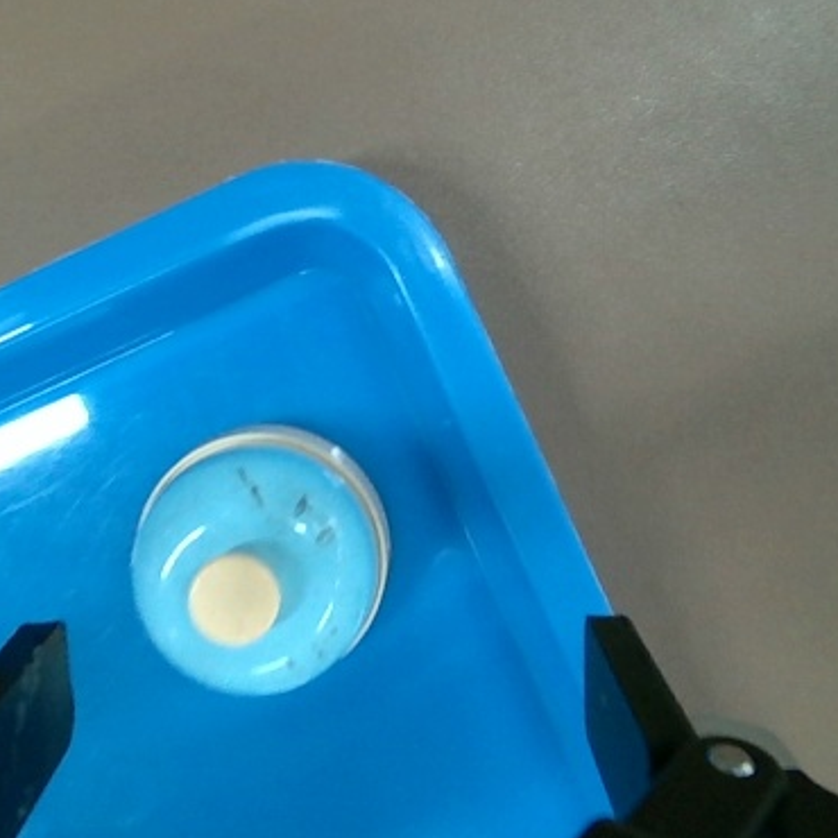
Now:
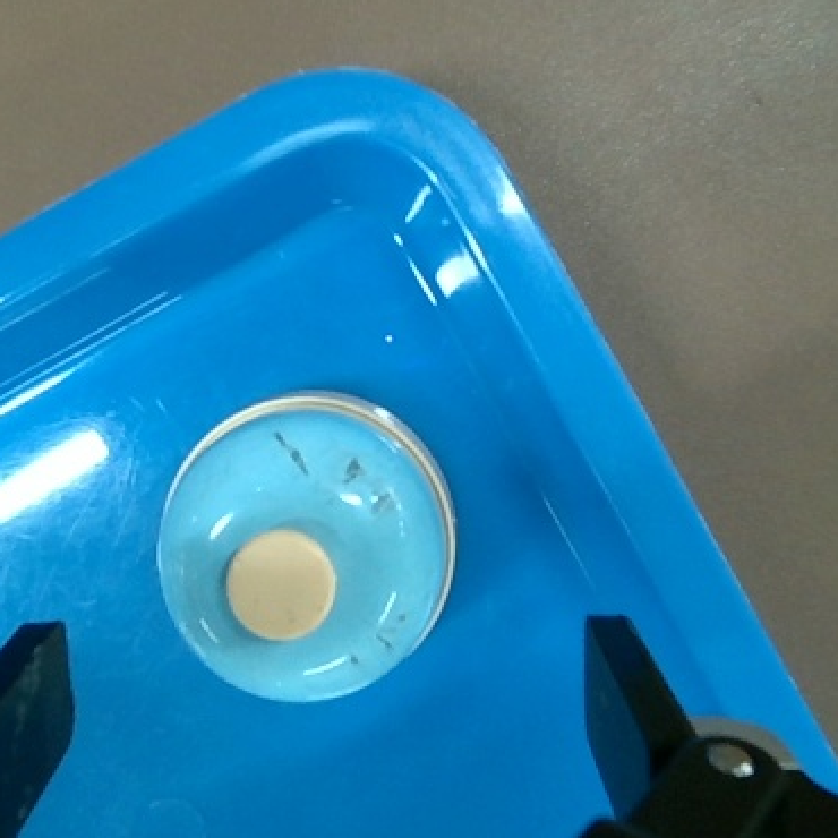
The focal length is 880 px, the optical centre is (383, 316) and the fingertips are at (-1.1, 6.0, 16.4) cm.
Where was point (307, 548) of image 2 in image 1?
[258, 569]
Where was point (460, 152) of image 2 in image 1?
[413, 240]
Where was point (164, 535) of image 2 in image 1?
[138, 547]
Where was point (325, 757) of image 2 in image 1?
[265, 740]
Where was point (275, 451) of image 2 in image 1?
[237, 485]
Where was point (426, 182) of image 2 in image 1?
[382, 261]
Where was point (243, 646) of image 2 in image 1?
[199, 649]
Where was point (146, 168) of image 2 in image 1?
[144, 234]
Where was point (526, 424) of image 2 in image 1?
[451, 465]
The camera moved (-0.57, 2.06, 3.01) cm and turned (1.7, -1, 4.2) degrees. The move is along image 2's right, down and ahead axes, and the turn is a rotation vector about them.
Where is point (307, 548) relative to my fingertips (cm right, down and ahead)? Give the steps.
Same point in image 1: (258, 569)
Lens distortion: small
With the camera's turn undone = (258, 569) rotated by (-1.7, 1, -4.2) degrees = (292, 605)
Disparity in y = 605 - 548 = 57 px
Pixels from centre = 605 - 316 = 289 px
Depth = (focal length * move down - pixels from centre * move ahead) / disparity = (880 * 2.06 - 289 * 3.01) / 57 = (1812.8 - 869.89) / 57 = 942.91 / 57 = 16.5 cm
Right of the camera = (x - centre x) * depth / focal length = (307 - 383) * 16.5 / 880 = -1.4 cm
Down from the camera = (y - centre y) * depth / focal length = (548 - 316) * 16.5 / 880 = 4.3 cm
From the fingertips = (right, down, depth) - fingertips = (-1.4, 4.3, 16.5) - (-1.1, 6.0, 16.4) = (-0.3, -1.7, 0.1) cm
Is that point where the fingertips would close? maybe
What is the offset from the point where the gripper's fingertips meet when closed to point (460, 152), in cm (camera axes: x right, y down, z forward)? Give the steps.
Same point in image 1: (413, 240)
Lens distortion: small
With the camera's turn undone = (413, 240) rotated by (-1.7, 1, -4.2) degrees = (424, 264)
Disparity in y = 264 - 152 = 112 px
Pixels from centre = 264 - 316 = -52 px
Depth = (focal length * move down - pixels from centre * move ahead) / disparity = (880 * 2.06 - (-52) * 3.01) / 112 = (1812.8 - (-156.52)) / 112 = 1969.32 / 112 = 17.6 cm
Right of the camera = (x - centre x) * depth / focal length = (460 - 383) * 17.6 / 880 = 1.5 cm
Down from the camera = (y - centre y) * depth / focal length = (152 - 316) * 17.6 / 880 = -3.3 cm
From the fingertips = (right, down, depth) - fingertips = (1.5, -3.3, 17.6) - (-1.1, 6.0, 16.4) = (2.6, -9.3, 1.2) cm
Is that point where the fingertips would close? no
